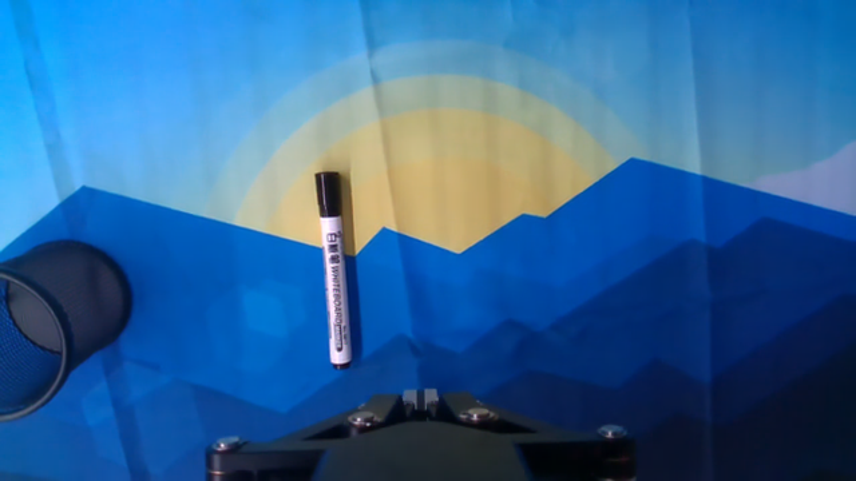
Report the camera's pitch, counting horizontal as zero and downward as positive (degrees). 79 degrees
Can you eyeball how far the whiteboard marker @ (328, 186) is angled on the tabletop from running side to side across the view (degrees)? 87 degrees
